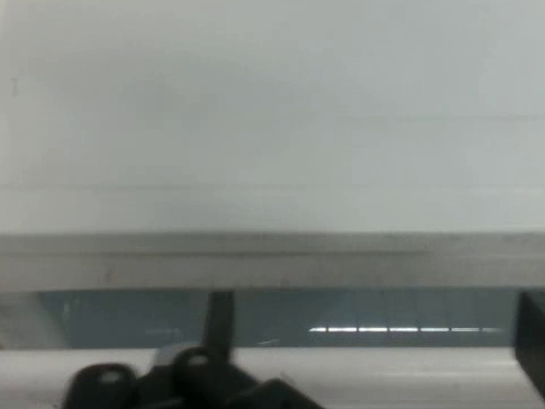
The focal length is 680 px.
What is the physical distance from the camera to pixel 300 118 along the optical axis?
30.2 cm

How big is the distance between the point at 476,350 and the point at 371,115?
108 millimetres

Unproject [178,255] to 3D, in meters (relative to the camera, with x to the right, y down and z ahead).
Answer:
(-0.039, 0.021, 0.283)

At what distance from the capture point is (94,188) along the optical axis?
0.919 ft

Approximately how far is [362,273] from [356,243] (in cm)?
2.3

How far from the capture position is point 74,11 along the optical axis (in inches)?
12.88

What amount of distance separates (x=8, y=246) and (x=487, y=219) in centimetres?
19.4

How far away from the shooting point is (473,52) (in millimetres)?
323

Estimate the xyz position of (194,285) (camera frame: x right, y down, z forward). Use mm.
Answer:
(-35, 36, 302)

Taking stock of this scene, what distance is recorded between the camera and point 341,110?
304 millimetres

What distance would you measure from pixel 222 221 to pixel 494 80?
0.473 ft

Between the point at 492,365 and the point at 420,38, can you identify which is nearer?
the point at 492,365

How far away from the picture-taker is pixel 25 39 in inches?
12.47

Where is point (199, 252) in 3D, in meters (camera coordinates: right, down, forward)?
(-0.030, 0.020, 0.283)

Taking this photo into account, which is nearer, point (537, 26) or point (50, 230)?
point (50, 230)

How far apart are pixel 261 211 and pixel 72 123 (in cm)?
9.3

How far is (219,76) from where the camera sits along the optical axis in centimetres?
31.2

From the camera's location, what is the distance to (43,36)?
319 mm

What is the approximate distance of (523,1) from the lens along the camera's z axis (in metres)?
0.34

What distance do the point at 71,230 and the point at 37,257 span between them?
0.076 feet
